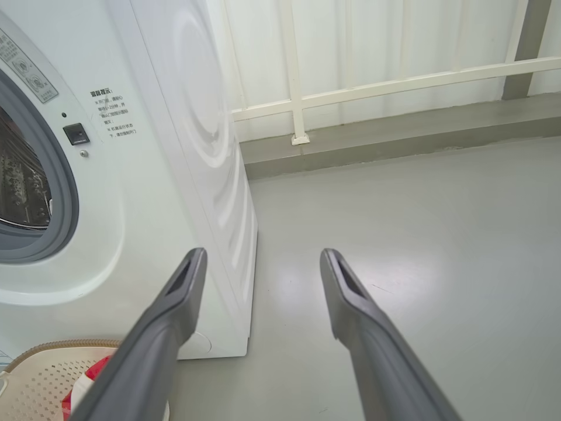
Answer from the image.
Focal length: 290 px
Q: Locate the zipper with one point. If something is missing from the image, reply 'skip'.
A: skip
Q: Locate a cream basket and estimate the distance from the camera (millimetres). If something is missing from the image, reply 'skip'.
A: (32, 374), 449 mm
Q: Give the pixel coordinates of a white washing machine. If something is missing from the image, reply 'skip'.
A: (155, 192)
